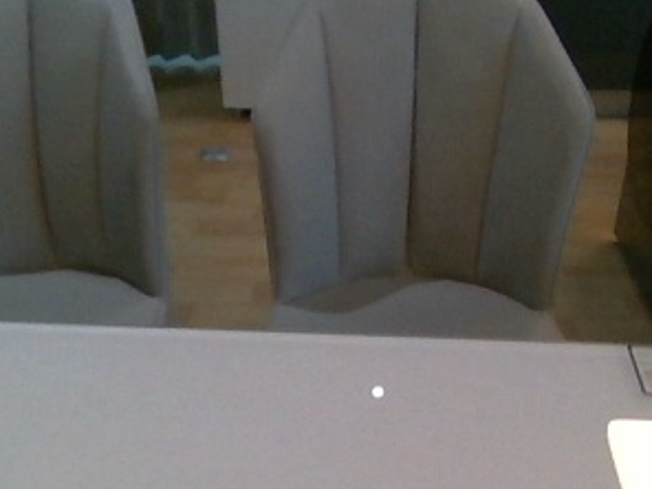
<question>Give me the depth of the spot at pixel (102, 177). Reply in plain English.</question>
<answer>From the look of it, the spot at pixel (102, 177) is 1.35 metres from the camera.</answer>
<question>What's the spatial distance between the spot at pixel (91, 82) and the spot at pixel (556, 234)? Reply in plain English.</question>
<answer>The distance of the spot at pixel (91, 82) from the spot at pixel (556, 234) is about 0.70 metres.</answer>
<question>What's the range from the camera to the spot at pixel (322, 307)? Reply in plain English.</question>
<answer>Looking through the camera, the spot at pixel (322, 307) is about 1.34 metres away.</answer>
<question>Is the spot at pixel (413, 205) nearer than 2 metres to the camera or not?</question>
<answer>yep</answer>
